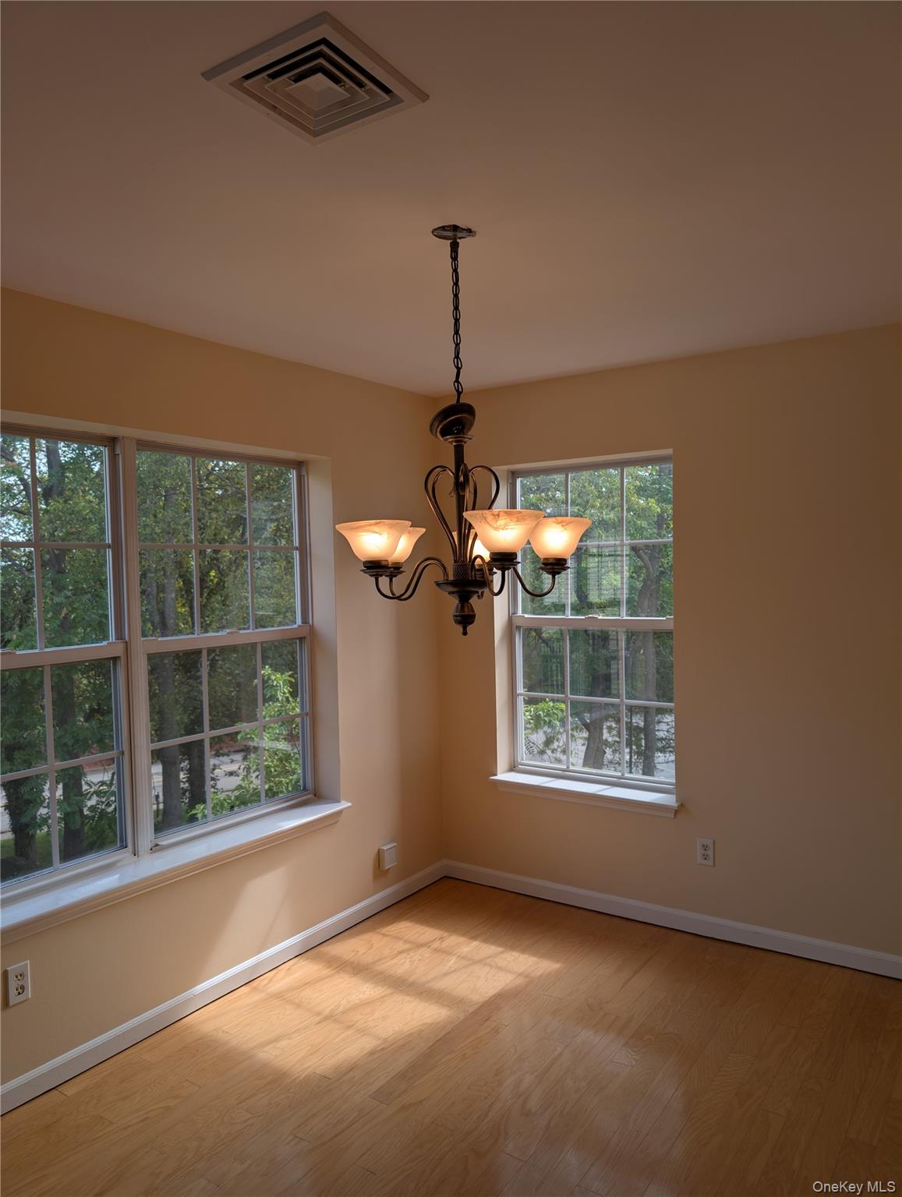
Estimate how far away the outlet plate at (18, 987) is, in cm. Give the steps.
Edge pixels: (16, 964), (17, 1005)
True size: about 12.1 cm
Size in pixels = sqrt((17 - 16)^2 + (1005 - 964)^2) = 41 px
Focal length: about 830 px
Distance = focal length * true size / size in pixels = 830 * 12.1 / 41 = 245.0 cm
